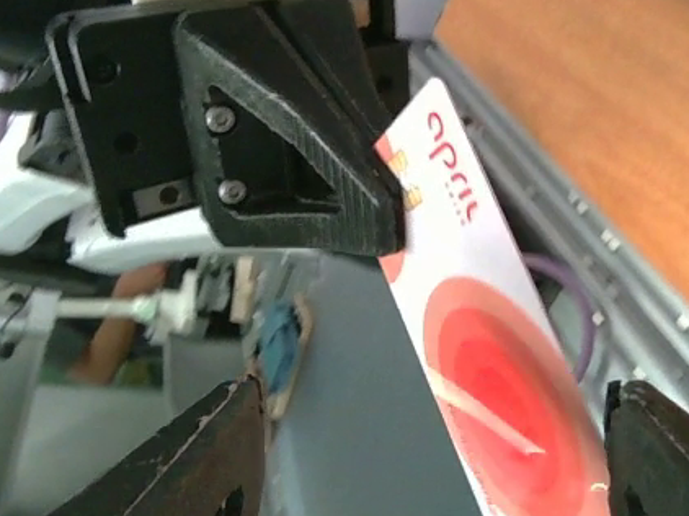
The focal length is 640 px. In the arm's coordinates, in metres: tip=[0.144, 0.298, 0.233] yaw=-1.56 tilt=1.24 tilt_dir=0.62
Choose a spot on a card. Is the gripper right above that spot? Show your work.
Card: pixel (526, 440)
Where the gripper would land: (548, 421)
Offset right in the picture: about -0.010 m
Offset up in the picture: about -0.002 m
Picture right, in the arm's axes = (cos(yaw), sin(yaw)) = (cos(-1.56), sin(-1.56)) = (0.011, -1.000)
Picture up, in the arm's axes = (-sin(yaw), cos(yaw)) = (1.000, 0.011)
Move = offset right * picture right + offset up * picture up = -0.010 * (0.011, -1.000) + (-0.002) * (1.000, 0.011) = (-0.002, 0.010) m
Goal = tip + move = (0.144, 0.298) + (-0.002, 0.010) = (0.142, 0.308) m
Distance to move = sqrt((-0.002)^2 + 0.010^2) = 0.010 m
Lined up (within 0.02 m)? 0.010 < 0.02, so yes
